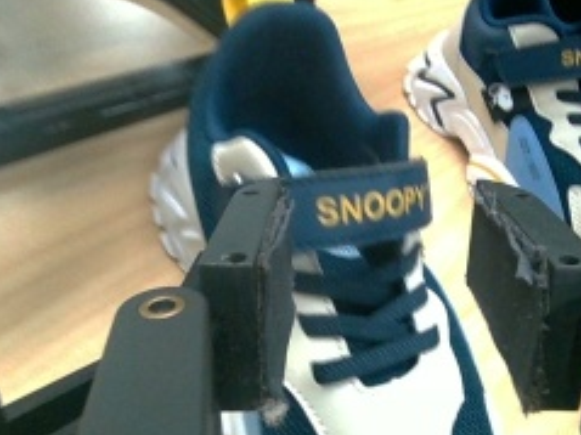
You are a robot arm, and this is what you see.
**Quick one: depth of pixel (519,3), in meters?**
0.311 m

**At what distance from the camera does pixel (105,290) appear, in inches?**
8.6 in

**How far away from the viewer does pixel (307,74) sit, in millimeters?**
201 mm

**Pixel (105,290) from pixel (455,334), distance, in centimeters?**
13.7 cm

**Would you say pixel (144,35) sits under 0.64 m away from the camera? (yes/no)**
Yes

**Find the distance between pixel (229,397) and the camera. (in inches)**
3.3 in

